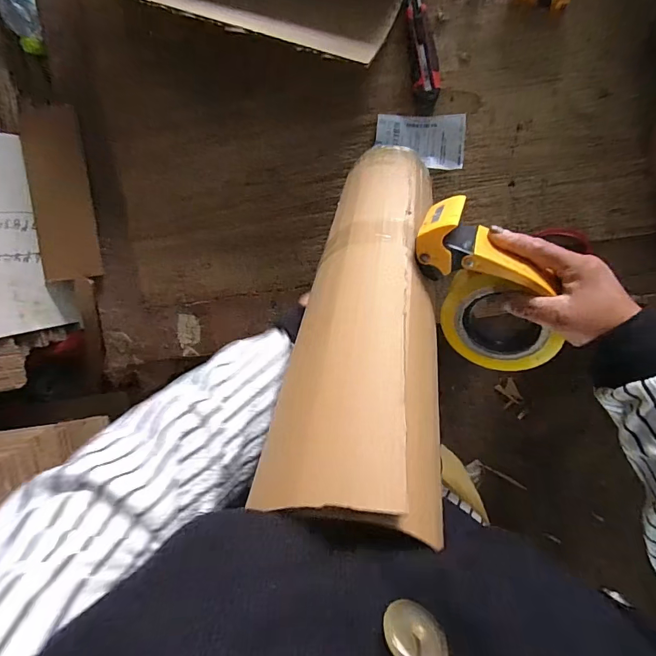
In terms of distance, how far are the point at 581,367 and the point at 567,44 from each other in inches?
31.72

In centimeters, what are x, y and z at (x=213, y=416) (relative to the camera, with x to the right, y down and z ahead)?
(-9.1, 7.0, 33.4)

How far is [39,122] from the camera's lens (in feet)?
2.108

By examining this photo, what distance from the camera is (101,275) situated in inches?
26.11

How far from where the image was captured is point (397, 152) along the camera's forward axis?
49.1 cm

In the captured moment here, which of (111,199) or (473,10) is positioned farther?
(111,199)

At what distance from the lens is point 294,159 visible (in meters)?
0.600

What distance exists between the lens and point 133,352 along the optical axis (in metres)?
0.688

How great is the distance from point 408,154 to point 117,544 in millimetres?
480

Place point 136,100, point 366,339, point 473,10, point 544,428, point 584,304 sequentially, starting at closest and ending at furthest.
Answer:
point 366,339 → point 584,304 → point 473,10 → point 136,100 → point 544,428

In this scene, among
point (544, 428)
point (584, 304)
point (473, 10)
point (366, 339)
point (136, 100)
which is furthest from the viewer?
point (544, 428)

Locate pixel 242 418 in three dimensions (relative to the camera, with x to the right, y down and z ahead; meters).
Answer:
(-0.070, 0.074, 0.345)

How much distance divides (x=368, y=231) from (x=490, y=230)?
0.113 metres

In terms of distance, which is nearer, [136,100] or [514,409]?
[136,100]

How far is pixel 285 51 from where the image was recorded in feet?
1.774

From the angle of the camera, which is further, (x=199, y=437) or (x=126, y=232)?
(x=126, y=232)

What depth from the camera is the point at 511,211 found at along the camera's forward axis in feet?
1.848

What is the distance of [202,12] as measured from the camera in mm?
487

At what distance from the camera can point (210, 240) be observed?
63.6 cm

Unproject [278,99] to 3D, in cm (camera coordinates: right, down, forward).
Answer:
(-7.1, -33.7, 57.2)

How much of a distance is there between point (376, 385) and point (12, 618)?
0.664 ft

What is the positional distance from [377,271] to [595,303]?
0.177m

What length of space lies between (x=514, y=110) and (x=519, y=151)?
0.183 feet
